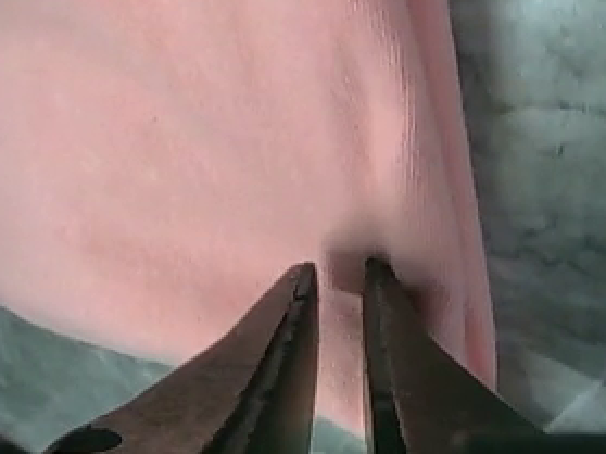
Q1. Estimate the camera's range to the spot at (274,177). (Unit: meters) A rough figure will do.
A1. 0.15

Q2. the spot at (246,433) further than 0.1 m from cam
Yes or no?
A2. no

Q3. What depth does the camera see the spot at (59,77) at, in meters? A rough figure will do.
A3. 0.17

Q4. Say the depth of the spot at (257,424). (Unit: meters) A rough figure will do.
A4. 0.09

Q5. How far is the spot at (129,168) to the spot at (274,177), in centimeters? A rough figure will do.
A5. 4

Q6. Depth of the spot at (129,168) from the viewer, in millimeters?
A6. 171

